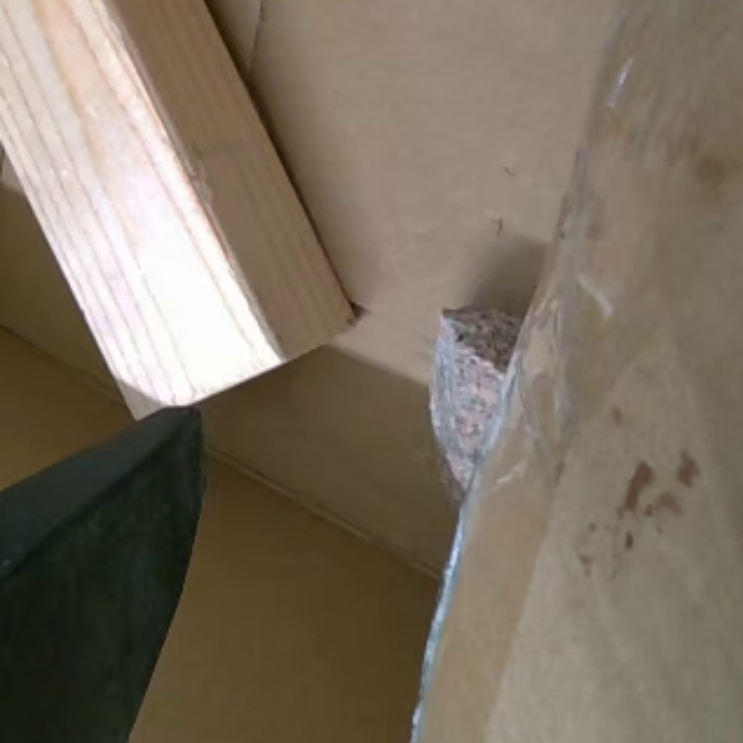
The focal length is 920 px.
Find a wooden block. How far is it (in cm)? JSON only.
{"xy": [113, 92], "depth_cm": 23.3}
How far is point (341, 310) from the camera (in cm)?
25.4
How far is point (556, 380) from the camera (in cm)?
11.0
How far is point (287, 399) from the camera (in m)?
0.28
